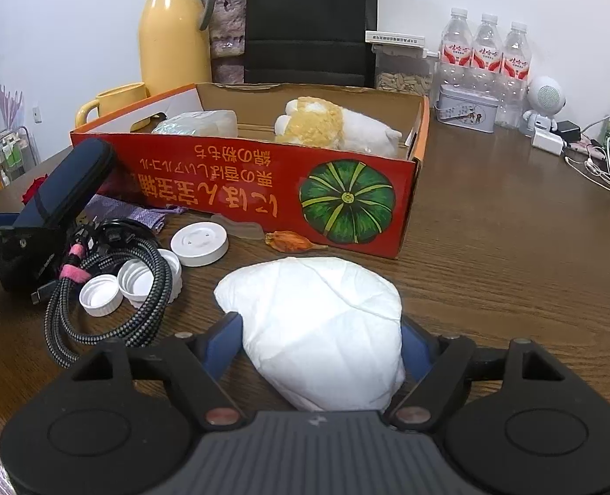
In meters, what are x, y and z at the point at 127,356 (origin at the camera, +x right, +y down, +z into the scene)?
(-0.049, 0.030, 0.077)

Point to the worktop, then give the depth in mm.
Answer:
[517, 255], 213 mm

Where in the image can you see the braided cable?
[161,290]

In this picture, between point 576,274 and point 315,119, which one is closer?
point 576,274

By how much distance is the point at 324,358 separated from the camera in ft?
0.38

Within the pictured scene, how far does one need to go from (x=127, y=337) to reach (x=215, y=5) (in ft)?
2.16

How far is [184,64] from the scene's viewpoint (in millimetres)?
485

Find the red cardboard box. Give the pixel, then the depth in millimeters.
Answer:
(250,176), 207 millimeters

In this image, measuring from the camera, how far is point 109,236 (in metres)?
0.17

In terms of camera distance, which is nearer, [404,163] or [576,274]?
[404,163]

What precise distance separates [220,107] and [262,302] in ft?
1.25

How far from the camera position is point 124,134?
224mm

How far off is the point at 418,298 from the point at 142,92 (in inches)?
21.18

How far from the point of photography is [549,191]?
12.06 inches

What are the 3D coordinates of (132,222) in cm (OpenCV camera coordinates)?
(-10.6, -1.5, 18.2)

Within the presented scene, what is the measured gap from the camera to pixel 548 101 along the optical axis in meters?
0.44

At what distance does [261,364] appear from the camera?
121 millimetres

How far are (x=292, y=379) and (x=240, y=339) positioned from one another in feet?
0.09

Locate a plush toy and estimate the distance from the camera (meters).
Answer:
(334, 124), 0.284 meters

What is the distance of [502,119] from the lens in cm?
52.6

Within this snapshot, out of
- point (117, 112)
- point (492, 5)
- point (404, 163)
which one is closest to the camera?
point (404, 163)
